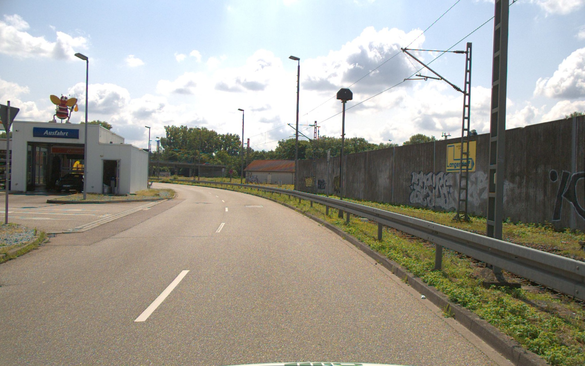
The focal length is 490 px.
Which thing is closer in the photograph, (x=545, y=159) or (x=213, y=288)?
(x=213, y=288)

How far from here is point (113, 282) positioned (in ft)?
24.1

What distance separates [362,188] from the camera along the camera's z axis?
139 feet

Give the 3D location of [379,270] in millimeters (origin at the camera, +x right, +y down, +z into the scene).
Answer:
(1415, 1471, 8427)

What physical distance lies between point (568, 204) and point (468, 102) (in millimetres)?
6119

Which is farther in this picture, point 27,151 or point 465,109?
point 27,151

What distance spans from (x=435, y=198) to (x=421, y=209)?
3.54 feet

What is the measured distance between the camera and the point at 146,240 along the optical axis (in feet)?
40.4

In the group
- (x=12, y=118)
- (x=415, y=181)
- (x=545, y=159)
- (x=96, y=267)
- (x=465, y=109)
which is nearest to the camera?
(x=96, y=267)

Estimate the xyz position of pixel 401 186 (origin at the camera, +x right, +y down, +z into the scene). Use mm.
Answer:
(7241, 409, 34098)

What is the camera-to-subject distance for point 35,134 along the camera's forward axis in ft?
107

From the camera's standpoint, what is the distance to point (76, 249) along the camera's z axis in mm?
10766

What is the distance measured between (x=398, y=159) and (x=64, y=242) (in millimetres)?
26318

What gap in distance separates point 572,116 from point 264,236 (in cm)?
1249

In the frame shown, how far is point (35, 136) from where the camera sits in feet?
106

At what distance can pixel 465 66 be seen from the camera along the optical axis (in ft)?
71.9

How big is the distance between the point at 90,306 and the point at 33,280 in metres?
2.12

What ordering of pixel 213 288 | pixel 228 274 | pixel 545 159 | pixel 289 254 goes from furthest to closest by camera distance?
1. pixel 545 159
2. pixel 289 254
3. pixel 228 274
4. pixel 213 288

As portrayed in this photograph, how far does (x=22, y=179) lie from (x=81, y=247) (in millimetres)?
25158

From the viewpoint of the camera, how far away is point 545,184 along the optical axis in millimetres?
19509

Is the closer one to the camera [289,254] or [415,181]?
[289,254]

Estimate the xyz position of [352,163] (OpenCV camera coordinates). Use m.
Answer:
(5.11, -1.46, 45.28)

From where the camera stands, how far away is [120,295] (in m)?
6.54
